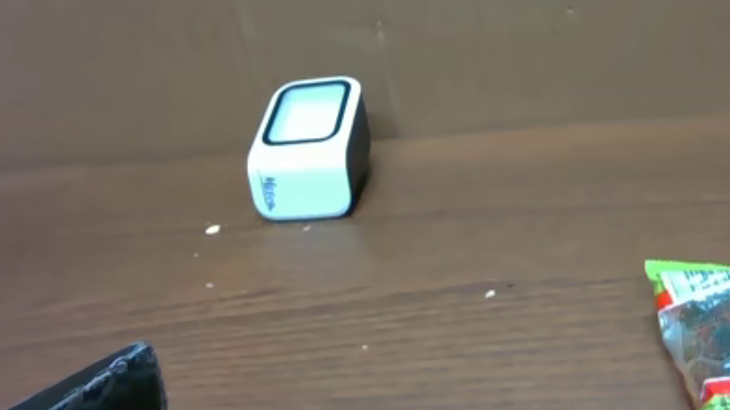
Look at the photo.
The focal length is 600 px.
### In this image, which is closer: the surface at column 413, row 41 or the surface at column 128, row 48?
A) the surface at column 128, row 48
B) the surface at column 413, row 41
B)

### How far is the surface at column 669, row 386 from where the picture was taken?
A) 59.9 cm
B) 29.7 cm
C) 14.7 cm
B)

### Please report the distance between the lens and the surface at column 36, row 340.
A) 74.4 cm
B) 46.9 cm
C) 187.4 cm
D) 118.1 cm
B)

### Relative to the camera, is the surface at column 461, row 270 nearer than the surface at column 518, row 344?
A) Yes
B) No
B)

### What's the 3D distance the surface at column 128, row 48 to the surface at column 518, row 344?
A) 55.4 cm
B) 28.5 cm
A)

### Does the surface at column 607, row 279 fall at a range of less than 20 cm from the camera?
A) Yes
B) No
B)

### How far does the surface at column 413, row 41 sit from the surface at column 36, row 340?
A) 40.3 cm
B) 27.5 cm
A)

